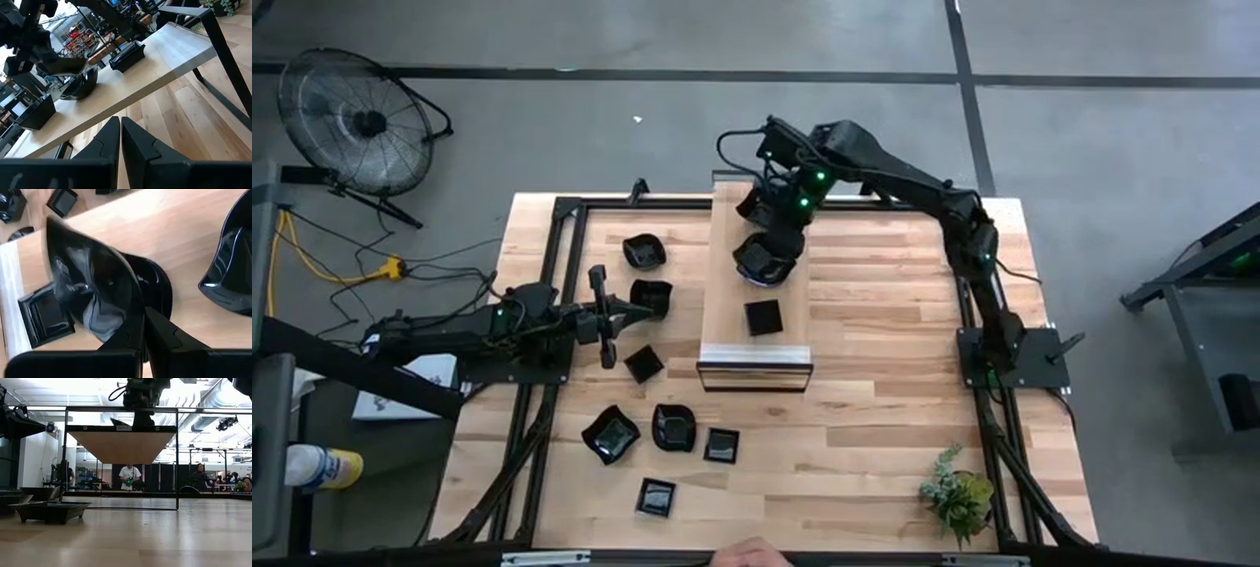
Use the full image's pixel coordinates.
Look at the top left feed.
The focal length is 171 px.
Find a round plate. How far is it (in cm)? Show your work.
Pixel: (79, 86)
Edges: (69, 100), (97, 70)
Size in pixels = √((97 − 69)² + (100 − 70)²) = 41 px
True size ≈ 7.8 cm
Distance from the camera = focal length × true size ÷ size in pixels = 171 × 7.8 ÷ 41 = 32.5 cm
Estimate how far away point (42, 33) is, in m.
0.319
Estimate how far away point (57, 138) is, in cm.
25.7
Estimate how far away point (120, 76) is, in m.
0.286
